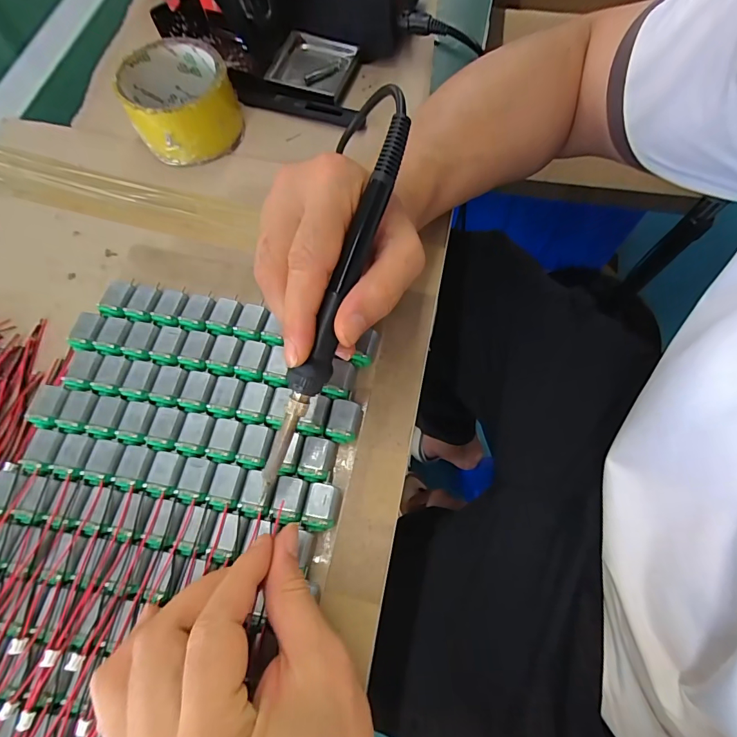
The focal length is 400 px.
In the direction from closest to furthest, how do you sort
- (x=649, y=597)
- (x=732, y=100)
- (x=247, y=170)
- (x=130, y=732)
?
(x=130, y=732), (x=732, y=100), (x=649, y=597), (x=247, y=170)

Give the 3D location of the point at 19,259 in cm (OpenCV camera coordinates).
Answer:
(-26.6, -8.2, 32.6)

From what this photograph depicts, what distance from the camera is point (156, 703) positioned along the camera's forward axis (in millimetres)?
153

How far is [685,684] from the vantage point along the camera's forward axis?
10.31 inches

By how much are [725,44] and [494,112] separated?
0.422 ft

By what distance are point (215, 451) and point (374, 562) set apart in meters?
0.118

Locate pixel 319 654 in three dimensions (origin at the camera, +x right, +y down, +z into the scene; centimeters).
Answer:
(-2.0, 12.4, 17.0)

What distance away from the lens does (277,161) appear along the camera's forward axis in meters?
0.354

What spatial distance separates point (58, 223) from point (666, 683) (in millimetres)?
574

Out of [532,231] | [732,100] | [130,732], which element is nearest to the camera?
[130,732]

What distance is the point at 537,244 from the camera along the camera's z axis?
102.7 cm

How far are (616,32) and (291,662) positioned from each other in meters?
0.450

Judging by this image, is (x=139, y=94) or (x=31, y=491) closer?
(x=31, y=491)

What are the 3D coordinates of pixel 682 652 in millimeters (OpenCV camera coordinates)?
(214, 193, 256)

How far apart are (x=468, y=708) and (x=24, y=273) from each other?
49.4 centimetres

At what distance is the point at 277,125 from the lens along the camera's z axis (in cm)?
37.3

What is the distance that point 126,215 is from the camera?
33.9 cm

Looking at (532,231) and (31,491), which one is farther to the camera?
(532,231)

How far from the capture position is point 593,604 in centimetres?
31.7

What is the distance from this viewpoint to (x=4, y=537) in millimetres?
238

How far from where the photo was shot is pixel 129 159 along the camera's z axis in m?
0.360

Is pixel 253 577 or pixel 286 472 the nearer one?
pixel 253 577

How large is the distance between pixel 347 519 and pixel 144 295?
21.0cm
